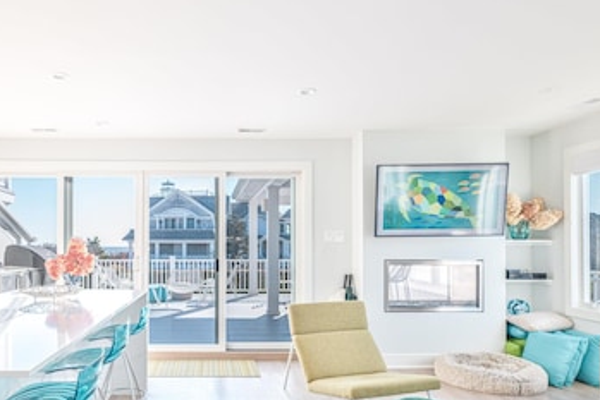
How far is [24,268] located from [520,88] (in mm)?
5191

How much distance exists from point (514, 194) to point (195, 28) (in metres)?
4.26

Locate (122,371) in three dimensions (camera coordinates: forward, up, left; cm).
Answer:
(370, -143, 147)

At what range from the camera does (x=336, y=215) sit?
5622 mm

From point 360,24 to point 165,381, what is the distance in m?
3.41

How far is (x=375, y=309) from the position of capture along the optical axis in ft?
17.2

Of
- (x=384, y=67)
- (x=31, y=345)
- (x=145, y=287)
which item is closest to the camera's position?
(x=31, y=345)

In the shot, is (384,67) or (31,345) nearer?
(31,345)

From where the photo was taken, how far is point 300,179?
564 centimetres

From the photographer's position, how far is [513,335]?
544 centimetres

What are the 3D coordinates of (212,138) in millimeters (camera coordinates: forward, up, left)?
(5348, 688, 1014)

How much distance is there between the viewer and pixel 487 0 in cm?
265

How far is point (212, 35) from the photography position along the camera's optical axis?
277 cm

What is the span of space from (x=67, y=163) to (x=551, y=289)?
5.49 meters

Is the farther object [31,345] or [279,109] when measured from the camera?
[279,109]

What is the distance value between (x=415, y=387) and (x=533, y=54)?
2253mm

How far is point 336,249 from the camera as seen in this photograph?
5.59m

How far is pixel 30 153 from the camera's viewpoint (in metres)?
4.98

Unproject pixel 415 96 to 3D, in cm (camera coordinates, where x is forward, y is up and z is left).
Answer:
(422, 82, -88)

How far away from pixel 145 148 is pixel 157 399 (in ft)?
9.07

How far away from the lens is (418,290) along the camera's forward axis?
5343 millimetres

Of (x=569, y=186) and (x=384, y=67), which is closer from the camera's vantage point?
(x=384, y=67)

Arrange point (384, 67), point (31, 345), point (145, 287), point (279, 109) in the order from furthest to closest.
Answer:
point (145, 287) → point (279, 109) → point (384, 67) → point (31, 345)
